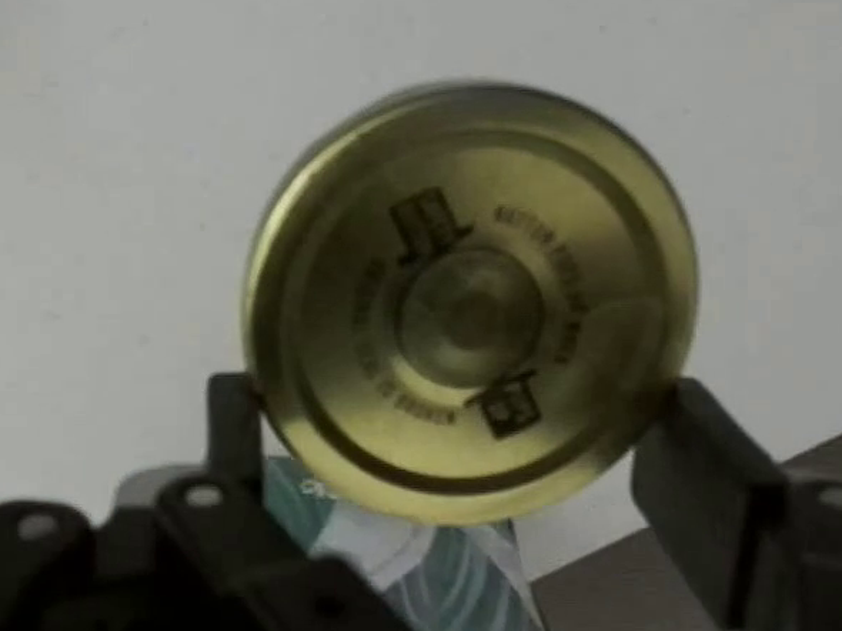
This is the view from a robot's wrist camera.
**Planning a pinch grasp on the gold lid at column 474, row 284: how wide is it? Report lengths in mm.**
Around 66 millimeters across.

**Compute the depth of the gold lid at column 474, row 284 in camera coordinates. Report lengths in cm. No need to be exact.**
Its depth is about 15 centimeters.

